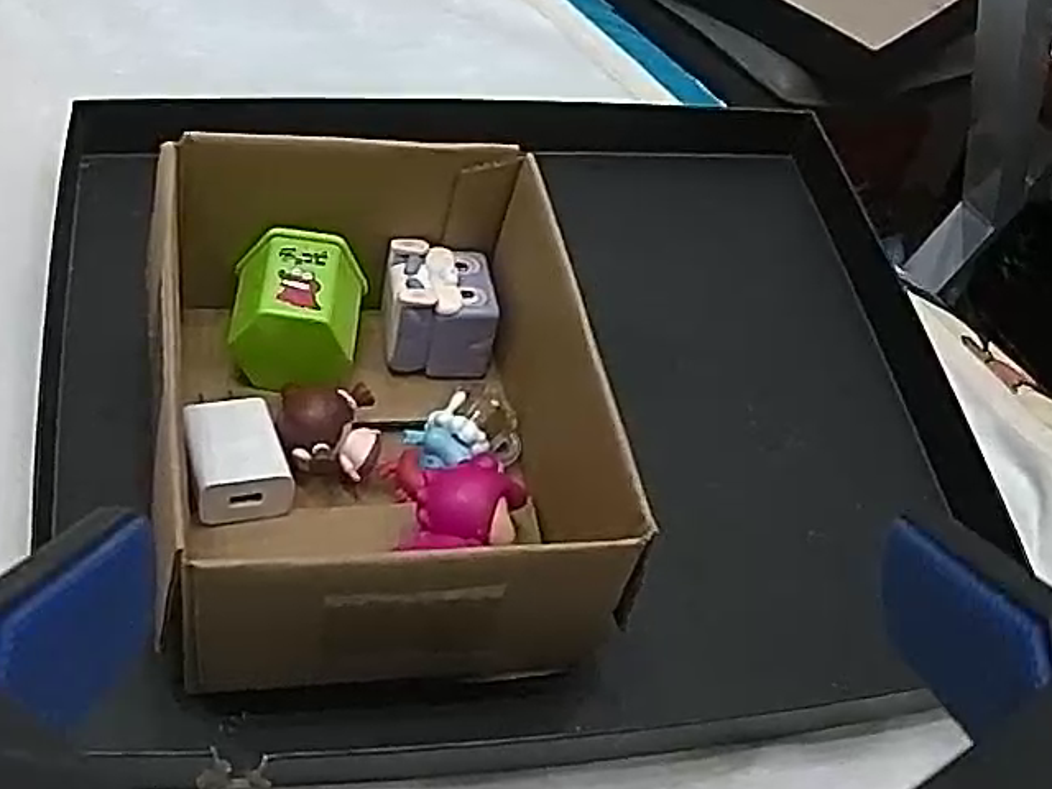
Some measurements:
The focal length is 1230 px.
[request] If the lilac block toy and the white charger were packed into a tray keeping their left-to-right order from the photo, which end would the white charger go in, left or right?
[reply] Left.
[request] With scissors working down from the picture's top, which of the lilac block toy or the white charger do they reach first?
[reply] The lilac block toy.
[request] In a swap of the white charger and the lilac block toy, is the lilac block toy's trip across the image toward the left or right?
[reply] Left.
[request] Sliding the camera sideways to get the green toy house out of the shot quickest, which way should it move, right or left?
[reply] Right.
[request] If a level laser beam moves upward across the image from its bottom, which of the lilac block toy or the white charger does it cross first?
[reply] The white charger.
